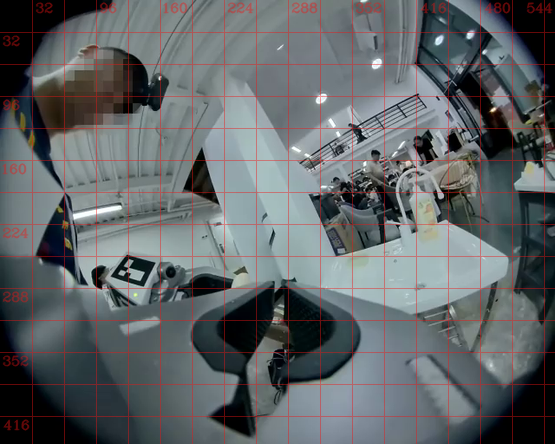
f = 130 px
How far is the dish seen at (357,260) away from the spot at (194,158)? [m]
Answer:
about 2.358 m
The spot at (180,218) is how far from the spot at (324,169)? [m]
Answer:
about 5.844 m
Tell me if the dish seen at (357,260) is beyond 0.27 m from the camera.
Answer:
yes
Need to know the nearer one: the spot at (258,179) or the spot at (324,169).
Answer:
the spot at (258,179)
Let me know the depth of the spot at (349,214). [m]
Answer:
about 1.031 m
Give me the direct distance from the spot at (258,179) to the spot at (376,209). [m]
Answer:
about 1.192 m
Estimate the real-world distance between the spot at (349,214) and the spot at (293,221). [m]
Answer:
about 0.604 m
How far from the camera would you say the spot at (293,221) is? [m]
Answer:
about 0.709 m
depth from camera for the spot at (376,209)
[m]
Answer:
about 1.163 m
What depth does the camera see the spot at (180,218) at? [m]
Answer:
about 3.255 m
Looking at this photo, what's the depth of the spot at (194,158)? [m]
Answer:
about 1.712 m
